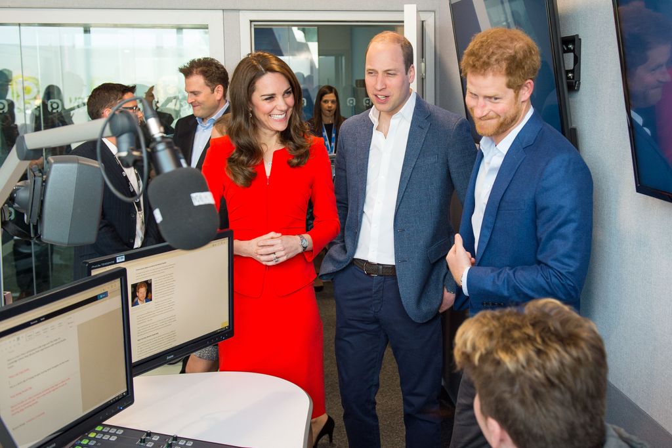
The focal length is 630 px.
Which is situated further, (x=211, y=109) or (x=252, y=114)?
(x=211, y=109)

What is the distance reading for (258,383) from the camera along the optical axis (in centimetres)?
191

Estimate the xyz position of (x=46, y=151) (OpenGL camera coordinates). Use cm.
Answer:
(-203, 51, -444)

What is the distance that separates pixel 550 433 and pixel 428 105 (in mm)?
1610

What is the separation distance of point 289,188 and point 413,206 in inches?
18.1

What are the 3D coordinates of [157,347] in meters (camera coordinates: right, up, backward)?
(-0.48, -0.33, -1.70)

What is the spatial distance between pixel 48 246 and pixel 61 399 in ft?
10.7

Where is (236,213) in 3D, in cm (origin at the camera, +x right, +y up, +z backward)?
(-36, 4, -228)

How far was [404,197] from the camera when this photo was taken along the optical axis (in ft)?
7.61

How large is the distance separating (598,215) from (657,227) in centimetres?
32

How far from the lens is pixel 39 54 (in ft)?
13.6

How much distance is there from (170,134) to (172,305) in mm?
2829

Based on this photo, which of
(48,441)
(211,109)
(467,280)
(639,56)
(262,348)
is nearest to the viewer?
(48,441)

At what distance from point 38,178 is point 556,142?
1.34 m

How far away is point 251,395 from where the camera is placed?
182 cm

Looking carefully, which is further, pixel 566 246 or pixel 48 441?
pixel 566 246

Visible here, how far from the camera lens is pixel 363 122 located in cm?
250

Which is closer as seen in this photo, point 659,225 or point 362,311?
point 659,225

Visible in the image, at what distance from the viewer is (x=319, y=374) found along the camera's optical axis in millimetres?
2354

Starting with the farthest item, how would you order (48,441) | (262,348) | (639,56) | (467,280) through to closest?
1. (262,348)
2. (467,280)
3. (639,56)
4. (48,441)

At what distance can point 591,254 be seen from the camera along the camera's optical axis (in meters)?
2.07

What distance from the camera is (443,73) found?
13.9ft

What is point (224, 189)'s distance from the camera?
2.28 meters
